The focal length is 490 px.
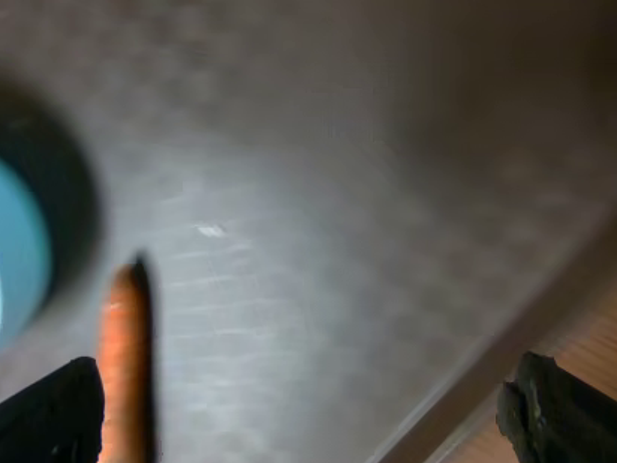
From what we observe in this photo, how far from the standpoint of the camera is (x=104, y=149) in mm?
207

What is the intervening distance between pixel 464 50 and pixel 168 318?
0.547ft

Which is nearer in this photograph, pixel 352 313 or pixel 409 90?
pixel 409 90

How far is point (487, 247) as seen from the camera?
191 mm

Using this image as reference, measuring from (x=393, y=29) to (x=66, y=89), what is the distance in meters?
0.138

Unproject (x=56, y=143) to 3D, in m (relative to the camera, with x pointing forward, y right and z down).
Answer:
(0.210, -0.111, -0.039)

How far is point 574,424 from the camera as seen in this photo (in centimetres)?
7.3

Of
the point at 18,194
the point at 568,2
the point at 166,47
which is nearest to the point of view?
the point at 568,2

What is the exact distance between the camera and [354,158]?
7.52 inches

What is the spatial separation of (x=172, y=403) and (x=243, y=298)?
0.067 metres

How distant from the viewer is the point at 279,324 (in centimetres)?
21.3

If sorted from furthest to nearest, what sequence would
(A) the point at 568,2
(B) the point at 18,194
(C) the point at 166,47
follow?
(B) the point at 18,194, (C) the point at 166,47, (A) the point at 568,2

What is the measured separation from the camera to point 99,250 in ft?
0.719

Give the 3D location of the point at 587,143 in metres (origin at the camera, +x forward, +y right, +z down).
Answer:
(0.176, 0.101, -0.032)

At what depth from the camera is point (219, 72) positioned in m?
0.192

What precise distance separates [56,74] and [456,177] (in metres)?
0.172

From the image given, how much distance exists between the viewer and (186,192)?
0.206 metres

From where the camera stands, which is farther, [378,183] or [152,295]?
[152,295]

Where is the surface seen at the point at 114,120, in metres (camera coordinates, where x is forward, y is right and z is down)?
(0.204, -0.083, -0.047)

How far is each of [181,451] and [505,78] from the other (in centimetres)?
21.9

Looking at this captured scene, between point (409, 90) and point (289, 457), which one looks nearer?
point (409, 90)

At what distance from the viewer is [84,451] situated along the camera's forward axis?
3.34 inches
